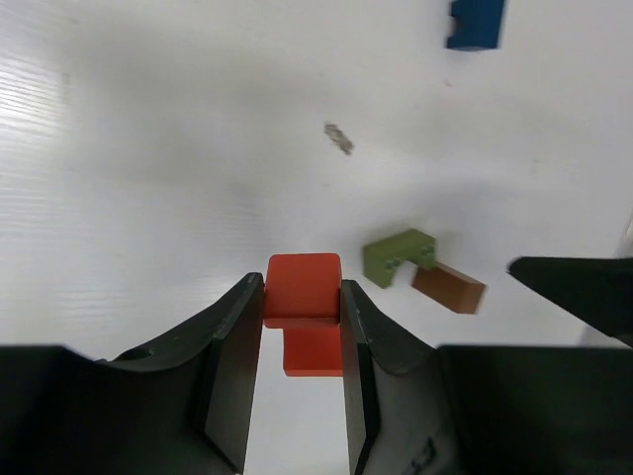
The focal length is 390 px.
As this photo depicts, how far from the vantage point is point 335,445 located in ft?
1.346

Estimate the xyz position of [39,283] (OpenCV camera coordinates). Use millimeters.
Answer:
(-164, 25, 227)

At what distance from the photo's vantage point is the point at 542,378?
0.032m

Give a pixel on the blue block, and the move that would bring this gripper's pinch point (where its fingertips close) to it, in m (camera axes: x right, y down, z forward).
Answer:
(475,22), offset (0.126, -0.182, 0.141)

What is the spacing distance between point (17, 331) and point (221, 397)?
21.4 cm

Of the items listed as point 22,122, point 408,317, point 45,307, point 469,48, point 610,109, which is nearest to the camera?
point 22,122

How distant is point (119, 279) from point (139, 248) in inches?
0.94

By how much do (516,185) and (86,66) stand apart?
1.322ft

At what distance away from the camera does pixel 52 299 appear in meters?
0.233

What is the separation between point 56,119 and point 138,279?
0.345 feet

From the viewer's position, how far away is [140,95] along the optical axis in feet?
0.727

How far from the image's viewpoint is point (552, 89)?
0.396m

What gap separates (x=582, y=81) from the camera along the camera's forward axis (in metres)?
0.416

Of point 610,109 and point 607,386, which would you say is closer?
point 607,386

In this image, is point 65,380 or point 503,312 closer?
point 65,380

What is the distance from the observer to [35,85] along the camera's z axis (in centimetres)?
19.7

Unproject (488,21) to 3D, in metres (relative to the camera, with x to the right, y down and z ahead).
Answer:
(0.130, -0.166, 0.291)

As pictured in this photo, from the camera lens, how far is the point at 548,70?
0.385m
